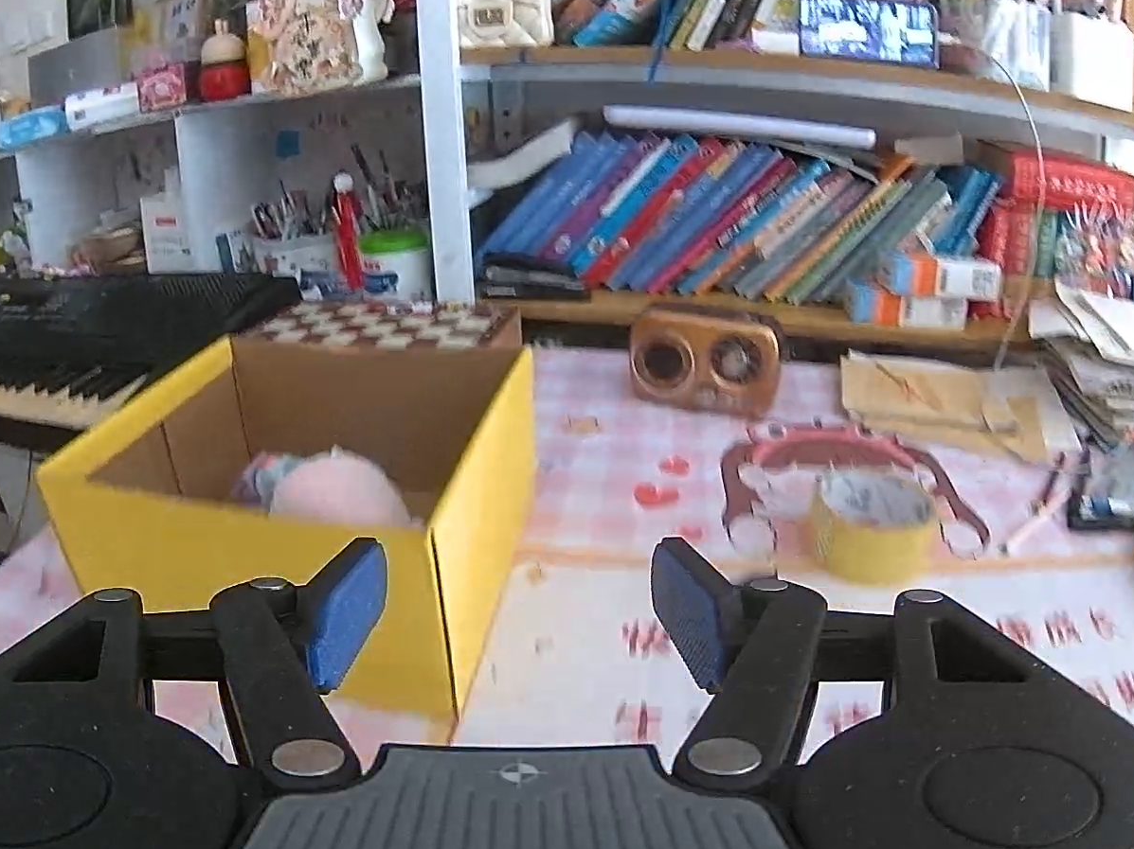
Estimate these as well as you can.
> How wide is the small wooden radio at pixel (707, 359) where the fingers would close on it? In millimetres, please. Number only.
91
> Report the point-to-point distance between the yellow box at pixel (138, 496) and the small wooden radio at pixel (707, 359). In millimetres, please. Number only.
463
> Between the small wooden radio at pixel (707, 359) and the yellow box at pixel (138, 496), which is at greater depth?
small wooden radio
> Tell me how long the small wooden radio at pixel (707, 359) is, end to end. In millimetres, please. Number only.
134
